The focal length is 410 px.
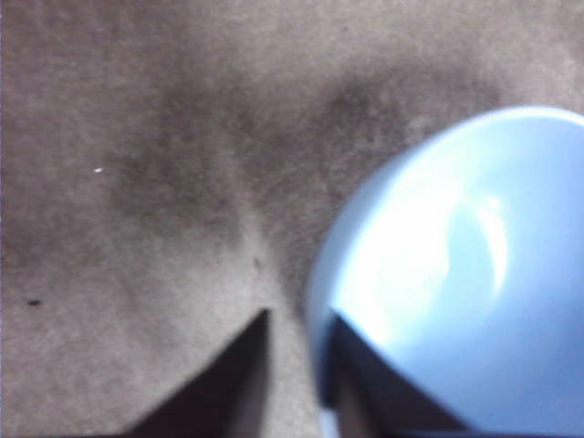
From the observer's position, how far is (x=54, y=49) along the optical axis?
0.416 ft

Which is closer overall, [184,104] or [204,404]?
[204,404]

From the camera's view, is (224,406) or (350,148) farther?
(350,148)

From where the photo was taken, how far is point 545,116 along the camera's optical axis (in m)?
0.118

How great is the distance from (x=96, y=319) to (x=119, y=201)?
41 millimetres

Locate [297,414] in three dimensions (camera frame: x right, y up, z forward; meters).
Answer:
(-0.001, -0.079, 0.168)

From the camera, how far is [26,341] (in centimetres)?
13.3

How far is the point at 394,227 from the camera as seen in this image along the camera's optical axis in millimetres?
153

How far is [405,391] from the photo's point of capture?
77 millimetres

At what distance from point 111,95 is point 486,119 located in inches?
4.48

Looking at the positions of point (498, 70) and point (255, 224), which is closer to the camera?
point (255, 224)

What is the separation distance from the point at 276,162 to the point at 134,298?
0.069 meters

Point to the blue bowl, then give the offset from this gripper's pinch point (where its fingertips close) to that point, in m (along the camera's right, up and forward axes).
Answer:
(456, 275), offset (0.061, 0.008, 0.040)

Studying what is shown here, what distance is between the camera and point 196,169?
0.144m

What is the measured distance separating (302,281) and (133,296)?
0.201 feet

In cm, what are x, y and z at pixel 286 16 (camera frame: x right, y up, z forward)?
(-0.4, 7.2, 14.8)

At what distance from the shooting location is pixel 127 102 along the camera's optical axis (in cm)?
13.5

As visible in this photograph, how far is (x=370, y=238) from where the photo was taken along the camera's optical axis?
15.0cm
